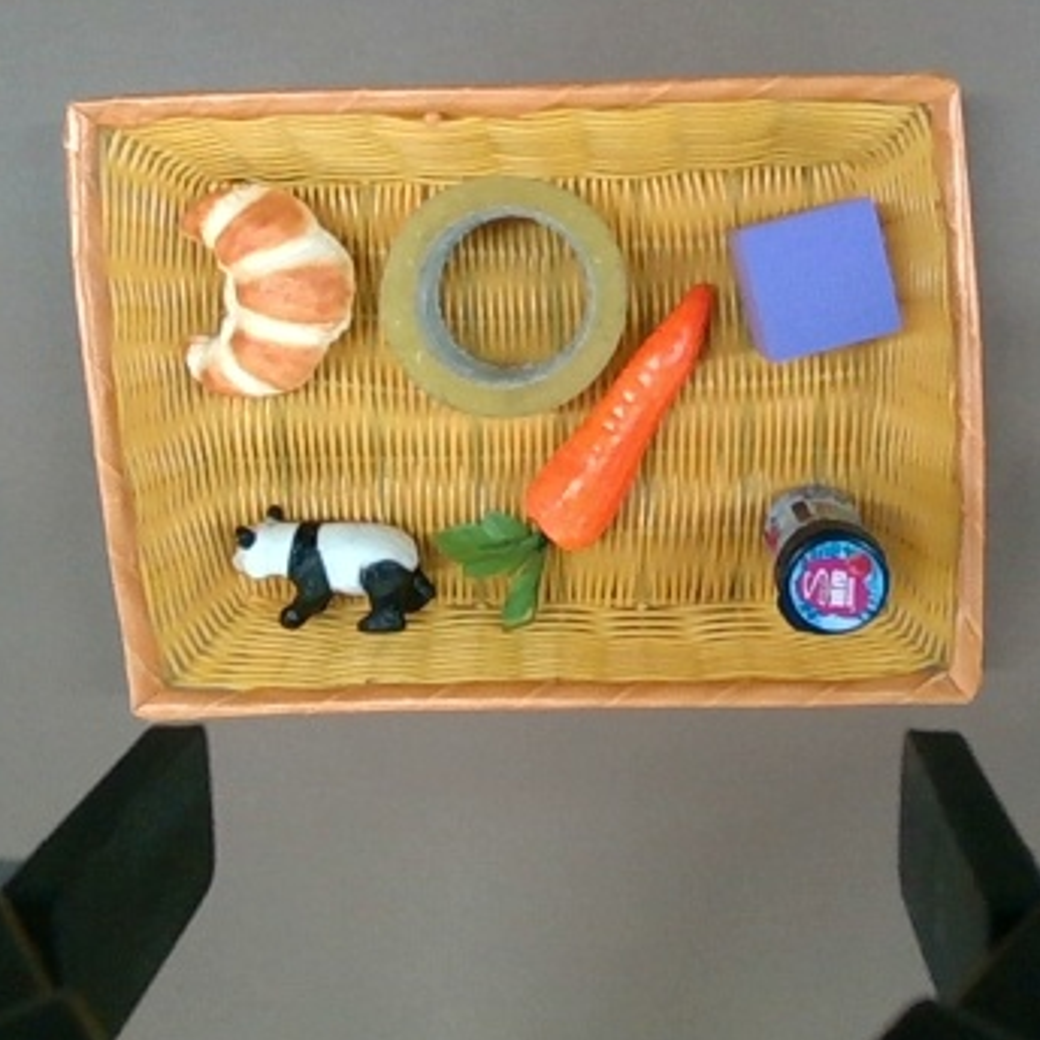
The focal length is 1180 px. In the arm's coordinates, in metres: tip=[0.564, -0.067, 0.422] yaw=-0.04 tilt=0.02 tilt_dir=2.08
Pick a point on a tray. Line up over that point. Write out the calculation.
Tray: pixel (110, 403)
Spot straight below the gripper: (616, 429)
Error right in the picture: about -0.228 m
Error up in the picture: about 0.019 m
Picture right, in the arm's axes = (cos(yaw), sin(yaw)) = (cos(-0.04), sin(-0.04)) = (0.999, -0.040)
Picture up, in the arm's axes = (-sin(yaw), cos(yaw)) = (0.040, 0.999)
Move = error right * picture right + error up * picture up = -0.228 * (0.999, -0.040) + 0.019 * (0.040, 0.999) = (-0.227, 0.028) m
New position = tip + move = (0.564, -0.067) + (-0.227, 0.028) = (0.337, -0.039) m
Distance to move = sqrt((-0.227)^2 + 0.028^2) = 0.229 m
Lined up already (within 0.02 m)? 0.229 >= 0.02, so no
